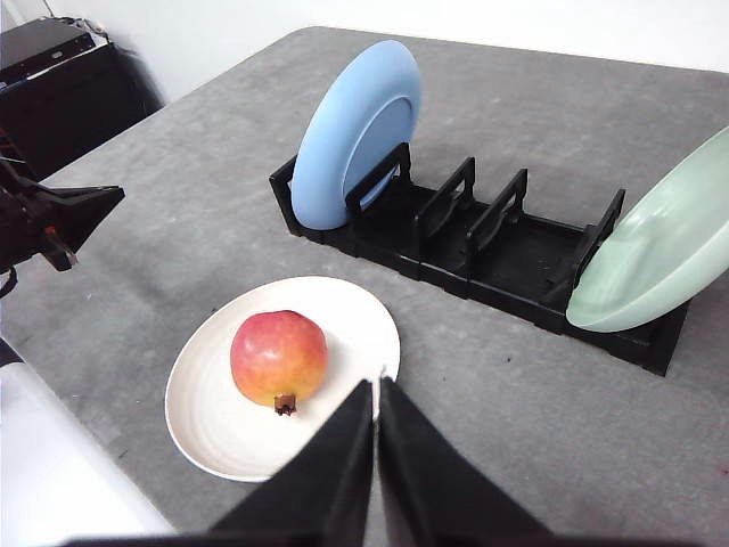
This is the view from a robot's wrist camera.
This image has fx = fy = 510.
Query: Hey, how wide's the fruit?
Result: 7.5 cm
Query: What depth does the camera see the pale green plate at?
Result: 41.7 cm
